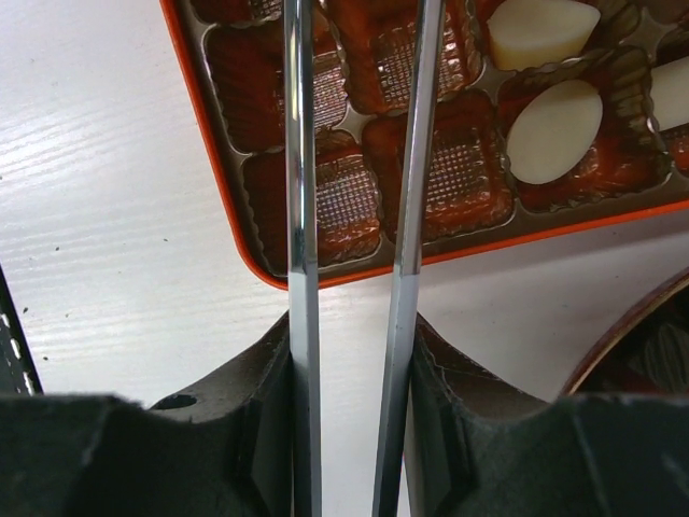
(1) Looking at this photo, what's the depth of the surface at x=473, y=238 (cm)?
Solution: 14
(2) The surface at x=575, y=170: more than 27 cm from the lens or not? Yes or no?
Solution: no
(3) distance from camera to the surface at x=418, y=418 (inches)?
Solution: 3
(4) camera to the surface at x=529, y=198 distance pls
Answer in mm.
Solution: 153
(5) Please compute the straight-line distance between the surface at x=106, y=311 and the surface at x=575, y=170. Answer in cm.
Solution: 23
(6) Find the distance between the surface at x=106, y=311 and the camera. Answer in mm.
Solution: 244
